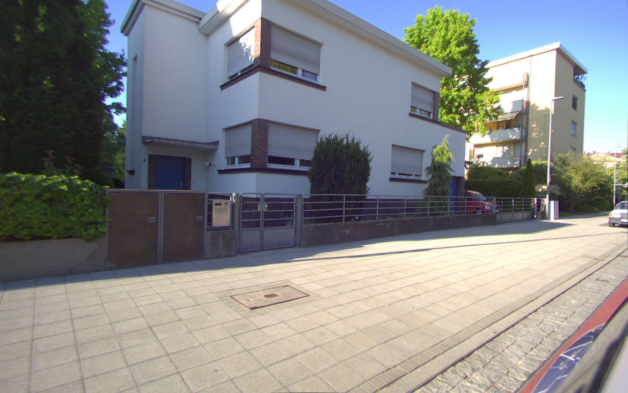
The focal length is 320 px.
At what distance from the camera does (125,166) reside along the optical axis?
14.1 m

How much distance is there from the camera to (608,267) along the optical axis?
7.29m

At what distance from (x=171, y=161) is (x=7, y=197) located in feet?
28.7

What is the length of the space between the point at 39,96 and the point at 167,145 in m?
5.06

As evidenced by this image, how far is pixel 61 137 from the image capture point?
7.74 meters

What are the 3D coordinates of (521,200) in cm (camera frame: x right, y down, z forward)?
(1307, 46, 2002)

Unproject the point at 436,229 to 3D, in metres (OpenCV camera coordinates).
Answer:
(4.43, 1.22, 11.35)

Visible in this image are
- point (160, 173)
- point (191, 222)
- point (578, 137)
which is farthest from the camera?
point (578, 137)

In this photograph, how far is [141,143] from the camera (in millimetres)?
11954

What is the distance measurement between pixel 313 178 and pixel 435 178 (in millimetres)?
6763

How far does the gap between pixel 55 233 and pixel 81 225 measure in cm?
32

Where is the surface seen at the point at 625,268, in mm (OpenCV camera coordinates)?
(7008, 1615, 7203)

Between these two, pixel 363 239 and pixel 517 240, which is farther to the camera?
pixel 517 240

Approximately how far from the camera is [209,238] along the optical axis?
6.15 meters

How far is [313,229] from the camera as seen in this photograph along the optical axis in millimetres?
7783

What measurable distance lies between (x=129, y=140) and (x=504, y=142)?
36.0 metres

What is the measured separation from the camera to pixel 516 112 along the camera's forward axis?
32532mm

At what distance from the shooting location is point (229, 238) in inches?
251

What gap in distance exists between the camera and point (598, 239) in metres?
11.4

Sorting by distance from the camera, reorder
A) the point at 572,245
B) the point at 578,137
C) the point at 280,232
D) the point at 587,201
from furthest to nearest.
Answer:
1. the point at 578,137
2. the point at 587,201
3. the point at 572,245
4. the point at 280,232

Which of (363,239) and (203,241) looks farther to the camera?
(363,239)

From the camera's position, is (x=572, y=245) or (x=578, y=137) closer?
(x=572, y=245)

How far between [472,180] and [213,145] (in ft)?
60.5
